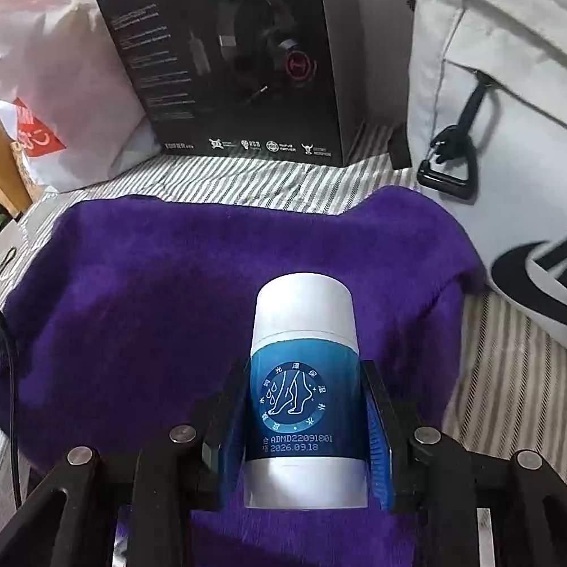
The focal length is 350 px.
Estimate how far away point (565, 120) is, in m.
0.108
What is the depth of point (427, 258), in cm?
18.2
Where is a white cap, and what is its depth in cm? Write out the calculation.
Location: (299, 305)
Endpoints: (255, 314), (353, 312)
Size in pixels = √((353 - 255)² + (314 - 312)²) = 98 px
True size ≈ 3.2 cm
Distance = focal length × true size / size in pixels = 350 × 3.2 / 98 = 11.4 cm
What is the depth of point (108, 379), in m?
0.204
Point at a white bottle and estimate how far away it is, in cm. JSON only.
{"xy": [306, 445], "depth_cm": 8.3}
